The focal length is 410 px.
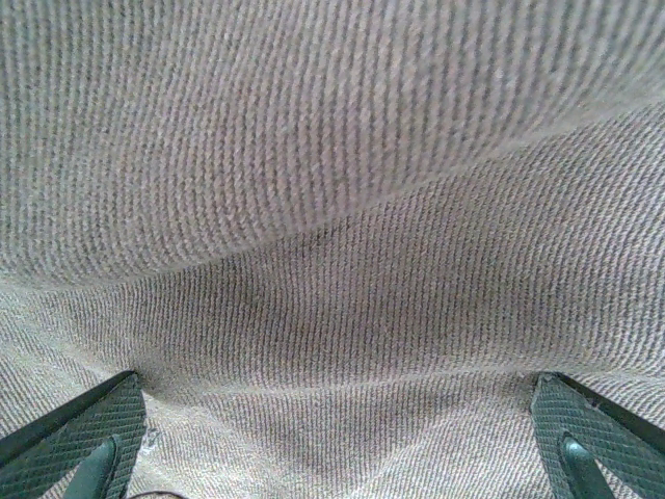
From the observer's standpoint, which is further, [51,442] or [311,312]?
[311,312]

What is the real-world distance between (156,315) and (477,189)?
7.7 centimetres

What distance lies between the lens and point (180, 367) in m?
0.099

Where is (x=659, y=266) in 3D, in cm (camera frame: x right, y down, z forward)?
(6.1, 0.2, 7.5)

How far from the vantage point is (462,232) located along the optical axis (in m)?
0.079

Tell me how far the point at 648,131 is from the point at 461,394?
6.9 cm

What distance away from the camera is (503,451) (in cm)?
11.1

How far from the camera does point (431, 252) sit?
0.268 feet

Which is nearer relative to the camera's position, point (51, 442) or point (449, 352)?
point (51, 442)

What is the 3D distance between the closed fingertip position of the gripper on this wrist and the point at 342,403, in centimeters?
1.2

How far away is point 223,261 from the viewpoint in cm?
9.3

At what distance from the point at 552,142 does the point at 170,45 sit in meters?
0.060

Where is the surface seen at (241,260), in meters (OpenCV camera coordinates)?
(-0.020, 0.002, 0.091)

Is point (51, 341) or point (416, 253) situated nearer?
point (416, 253)

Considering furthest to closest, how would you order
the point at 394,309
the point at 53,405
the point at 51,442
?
the point at 53,405 → the point at 394,309 → the point at 51,442

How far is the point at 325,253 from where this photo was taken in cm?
8.5

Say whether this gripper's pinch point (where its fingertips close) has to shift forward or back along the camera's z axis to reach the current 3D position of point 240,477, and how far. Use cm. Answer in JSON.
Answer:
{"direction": "forward", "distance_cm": 2.8}

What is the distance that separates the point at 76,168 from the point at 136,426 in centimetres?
6.4

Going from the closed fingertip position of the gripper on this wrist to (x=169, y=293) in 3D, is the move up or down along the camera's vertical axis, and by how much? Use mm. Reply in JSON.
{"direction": "up", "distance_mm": 23}

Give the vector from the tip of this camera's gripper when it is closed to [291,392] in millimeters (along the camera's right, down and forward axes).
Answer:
(-12, 2, 6)

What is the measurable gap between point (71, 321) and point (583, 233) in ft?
0.398

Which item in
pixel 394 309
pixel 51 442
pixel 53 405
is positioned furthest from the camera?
pixel 53 405

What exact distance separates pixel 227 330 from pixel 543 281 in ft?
0.228

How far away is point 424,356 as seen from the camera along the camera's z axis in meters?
0.092

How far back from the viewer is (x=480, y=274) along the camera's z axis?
0.271ft

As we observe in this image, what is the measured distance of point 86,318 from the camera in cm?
10.5

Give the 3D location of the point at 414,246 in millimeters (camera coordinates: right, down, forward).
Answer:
(17, -1, 82)
